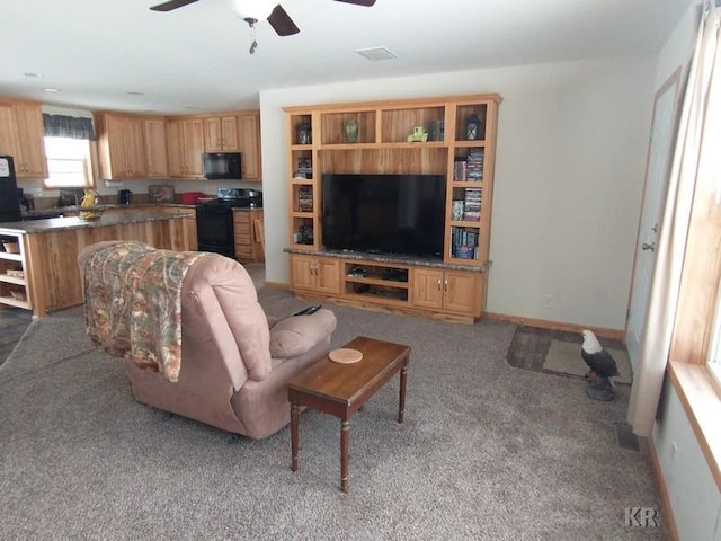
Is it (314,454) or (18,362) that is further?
(18,362)

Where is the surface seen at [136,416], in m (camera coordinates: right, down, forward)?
(-1.32, 0.86, 2.73)

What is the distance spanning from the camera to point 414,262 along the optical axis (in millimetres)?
4602

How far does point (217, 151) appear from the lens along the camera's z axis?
7582 millimetres

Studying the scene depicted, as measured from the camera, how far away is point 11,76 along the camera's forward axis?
471 cm

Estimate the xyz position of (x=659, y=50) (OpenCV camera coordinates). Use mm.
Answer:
(2332, -1717, 3615)

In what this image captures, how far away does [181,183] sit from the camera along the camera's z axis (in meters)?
8.49

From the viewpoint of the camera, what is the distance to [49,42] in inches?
138

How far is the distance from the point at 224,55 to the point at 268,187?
1.90m

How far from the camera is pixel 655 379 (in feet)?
7.25

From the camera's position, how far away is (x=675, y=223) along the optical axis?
2.08 meters

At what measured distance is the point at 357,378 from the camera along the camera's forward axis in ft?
7.12

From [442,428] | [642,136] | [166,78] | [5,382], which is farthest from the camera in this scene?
[166,78]

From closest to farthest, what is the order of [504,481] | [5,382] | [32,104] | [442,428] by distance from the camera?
[504,481] < [442,428] < [5,382] < [32,104]

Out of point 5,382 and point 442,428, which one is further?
point 5,382

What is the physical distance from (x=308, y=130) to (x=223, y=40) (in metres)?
1.74

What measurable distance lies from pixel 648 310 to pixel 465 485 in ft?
3.94

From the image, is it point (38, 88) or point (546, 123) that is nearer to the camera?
point (546, 123)

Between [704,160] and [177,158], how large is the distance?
7658mm

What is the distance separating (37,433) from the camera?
2.56 meters

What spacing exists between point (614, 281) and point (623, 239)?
0.38 meters

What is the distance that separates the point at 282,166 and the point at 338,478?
404cm

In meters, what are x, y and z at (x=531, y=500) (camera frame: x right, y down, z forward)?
(0.76, 1.03, 2.06)
